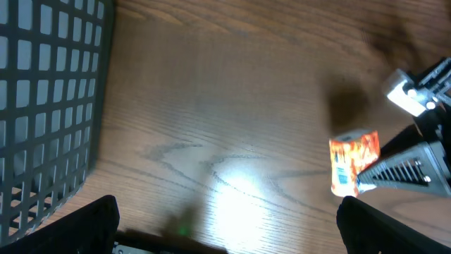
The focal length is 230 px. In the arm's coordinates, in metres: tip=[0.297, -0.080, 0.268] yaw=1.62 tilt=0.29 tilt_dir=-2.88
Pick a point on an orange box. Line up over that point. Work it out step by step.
Orange box: pixel (354, 147)
Where the gripper would land: (237, 118)
Error right in the picture ≈ 0.132 m
Error up in the picture ≈ -0.014 m
Picture right, in the arm's axes = (cos(yaw), sin(yaw)) = (cos(1.62), sin(1.62)) = (-0.049, 0.999)
Picture up, in the arm's axes = (-sin(yaw), cos(yaw)) = (-0.999, -0.049)
Move = error right × picture right + error up × picture up = 0.132 × (-0.049, 0.999) + (-0.014) × (-0.999, -0.049) = (0.008, 0.133) m
Target = tip + move = (0.297, -0.080) + (0.008, 0.133) = (0.305, 0.053) m
Distance to move = √(0.008² + 0.133²) = 0.133 m
Already lined up (within 0.02 m)? 0.133 ≥ 0.02, so no
